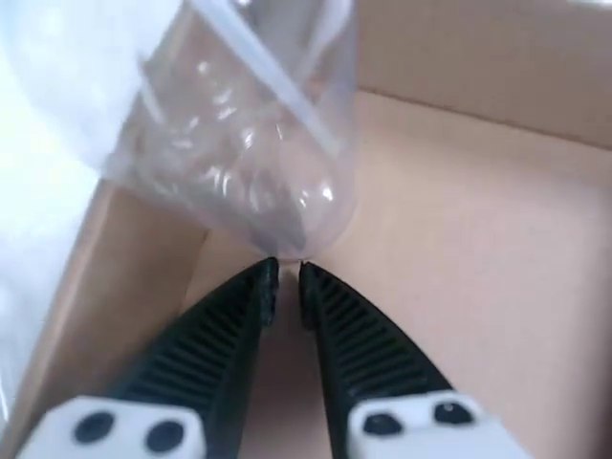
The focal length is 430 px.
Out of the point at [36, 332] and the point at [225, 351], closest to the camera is the point at [225, 351].
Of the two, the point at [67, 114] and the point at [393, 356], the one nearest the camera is the point at [393, 356].
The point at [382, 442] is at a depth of 7.0 cm.
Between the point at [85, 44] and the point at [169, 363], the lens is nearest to the point at [169, 363].
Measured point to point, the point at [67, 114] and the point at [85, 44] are 2.8 cm apart.
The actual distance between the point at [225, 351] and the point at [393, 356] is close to 3.6 cm.
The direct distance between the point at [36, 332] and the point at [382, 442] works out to 12.4 cm.
